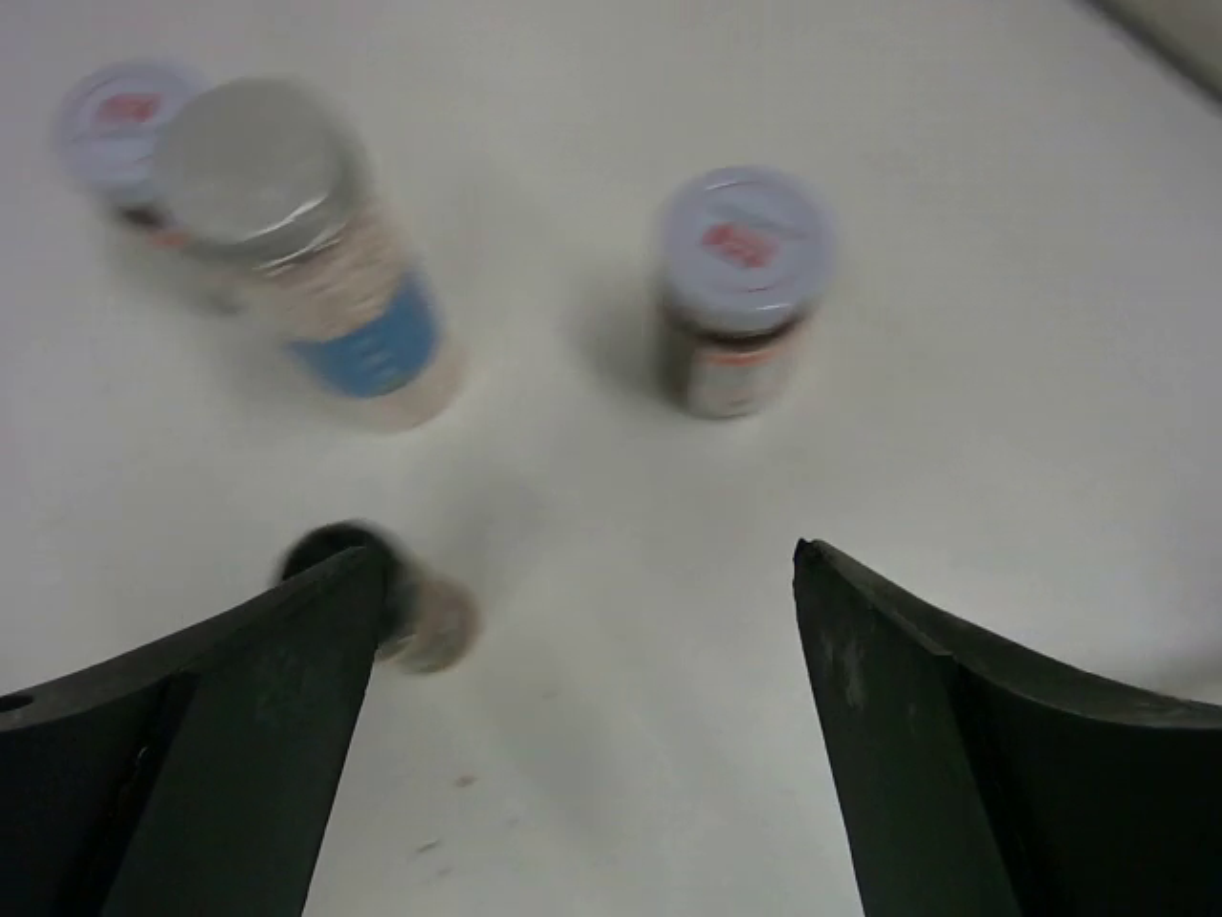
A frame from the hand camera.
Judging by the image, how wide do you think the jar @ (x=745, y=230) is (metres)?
Best guess: 0.053 metres.

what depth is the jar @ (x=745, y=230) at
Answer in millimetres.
Looks like 261 millimetres.

